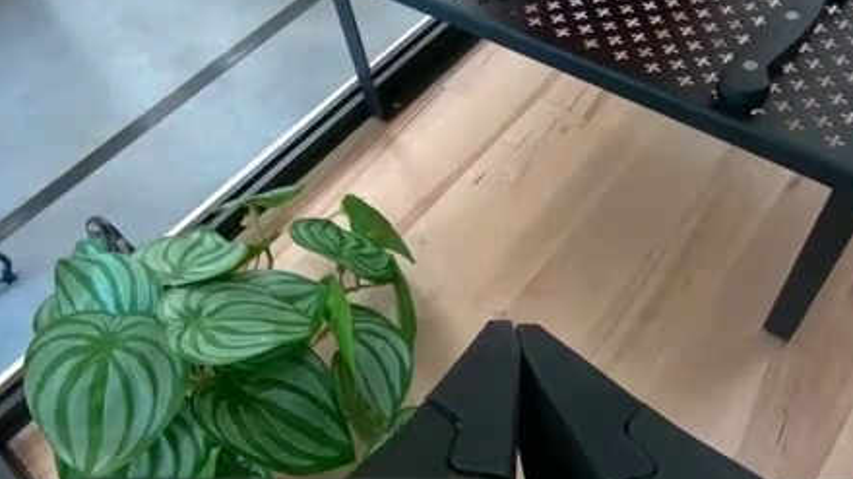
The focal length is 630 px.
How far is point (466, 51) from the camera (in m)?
0.507
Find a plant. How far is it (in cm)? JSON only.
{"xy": [196, 384], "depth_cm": 23.6}
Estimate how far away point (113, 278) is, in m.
0.251
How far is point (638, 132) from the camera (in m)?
0.438
